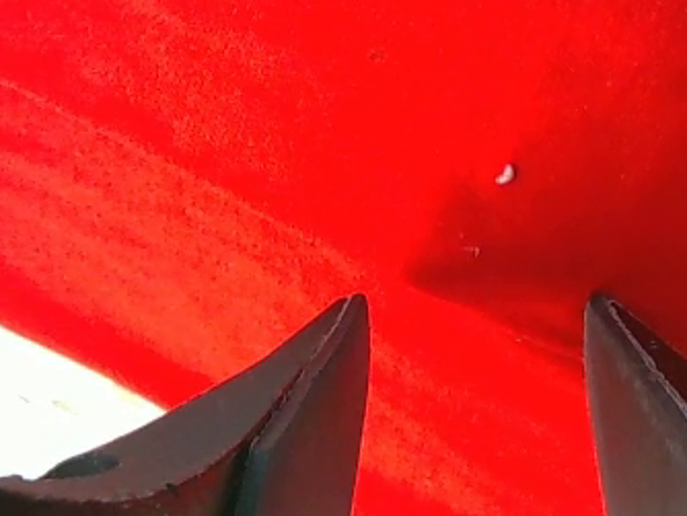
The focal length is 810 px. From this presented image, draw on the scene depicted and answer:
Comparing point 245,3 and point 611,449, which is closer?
point 611,449

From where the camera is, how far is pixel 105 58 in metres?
0.168

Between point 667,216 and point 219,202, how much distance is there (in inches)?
4.13

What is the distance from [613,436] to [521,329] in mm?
42

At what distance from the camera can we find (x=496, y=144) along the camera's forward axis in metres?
0.131

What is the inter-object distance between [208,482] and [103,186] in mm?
150

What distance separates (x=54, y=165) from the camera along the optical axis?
8.53 inches

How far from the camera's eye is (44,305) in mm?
272

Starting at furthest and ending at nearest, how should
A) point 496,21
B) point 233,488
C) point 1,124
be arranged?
point 1,124, point 496,21, point 233,488

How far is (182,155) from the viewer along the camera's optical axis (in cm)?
17.3

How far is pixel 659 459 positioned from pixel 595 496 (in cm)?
10.2

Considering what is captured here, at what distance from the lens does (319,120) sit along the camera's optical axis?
0.148 m

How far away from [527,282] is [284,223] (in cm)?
5.5

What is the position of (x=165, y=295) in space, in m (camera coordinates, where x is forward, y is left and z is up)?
(0.227, 0.046, -0.010)

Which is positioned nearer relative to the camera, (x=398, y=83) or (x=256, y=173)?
(x=398, y=83)

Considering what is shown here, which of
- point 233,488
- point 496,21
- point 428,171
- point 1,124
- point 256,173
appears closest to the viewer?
point 233,488

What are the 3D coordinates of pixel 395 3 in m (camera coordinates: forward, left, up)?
(0.126, -0.008, 0.040)

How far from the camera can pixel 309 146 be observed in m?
0.153

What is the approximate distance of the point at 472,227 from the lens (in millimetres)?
143

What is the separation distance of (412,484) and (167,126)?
0.113 m

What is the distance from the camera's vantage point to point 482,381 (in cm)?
17.4

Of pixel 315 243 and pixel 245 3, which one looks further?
pixel 315 243

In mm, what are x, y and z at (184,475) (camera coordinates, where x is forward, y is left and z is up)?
(73, 13, -18)
